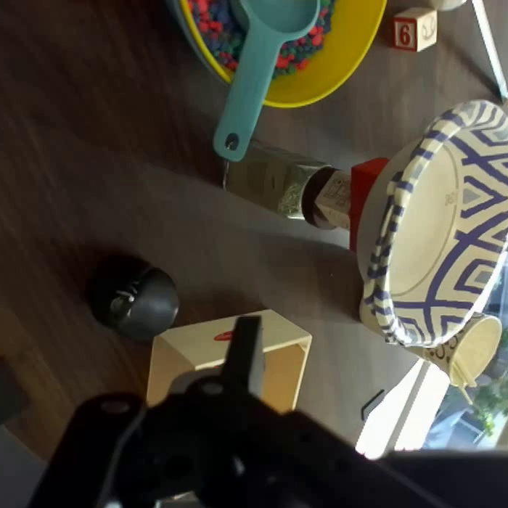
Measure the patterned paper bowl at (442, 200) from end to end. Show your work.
Physical size ≈ 14.1 cm
Edges: (394, 343), (479, 101)
Size in the image = √((479 − 394)² + (343 − 101)²) = 256 px
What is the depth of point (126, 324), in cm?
36.2
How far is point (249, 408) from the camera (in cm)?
10.5
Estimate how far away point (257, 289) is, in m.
0.518
